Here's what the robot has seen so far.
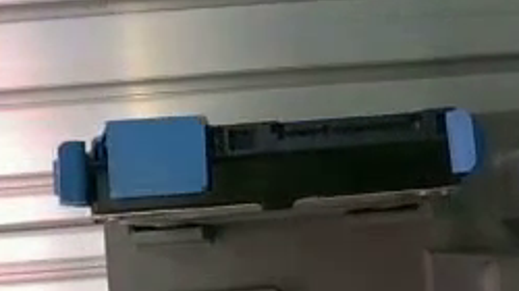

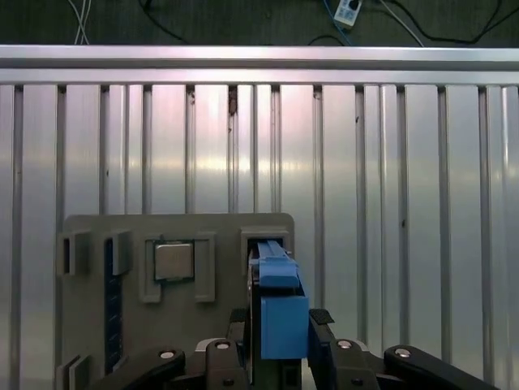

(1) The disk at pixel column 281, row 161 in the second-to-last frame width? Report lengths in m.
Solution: 0.023 m.
